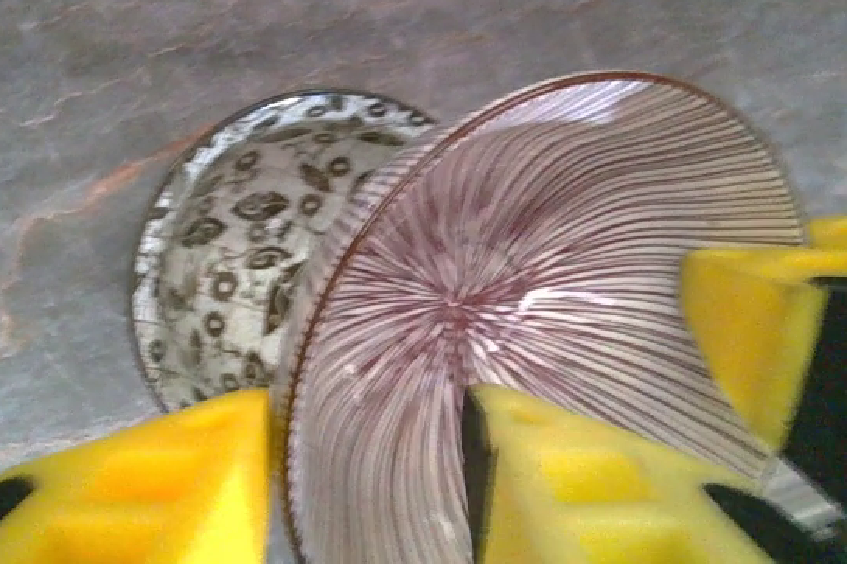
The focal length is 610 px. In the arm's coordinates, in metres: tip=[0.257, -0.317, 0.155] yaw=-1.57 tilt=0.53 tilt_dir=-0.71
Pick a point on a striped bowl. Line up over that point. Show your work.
Striped bowl: pixel (512, 252)
Where the gripper would land: (315, 357)
Gap right in the image ≈ 0.050 m
Gap up in the image ≈ 0.017 m
Image right, in the arm's axes = (cos(yaw), sin(yaw)) = (cos(-1.57), sin(-1.57)) = (0.001, -1.000)
Image up, in the arm's axes = (-sin(yaw), cos(yaw)) = (1.000, 0.001)
Move = gap right × image right + gap up × image up = 0.050 × (0.001, -1.000) + 0.017 × (1.000, 0.001) = (0.017, -0.050) m
Goal = tip + move = (0.257, -0.317) + (0.017, -0.050) = (0.274, -0.367) m
Distance to move = √(0.017² + (-0.050)²) = 0.053 m
Lined up before the move (within 0.02 m)? 0.053 ≥ 0.02, so no
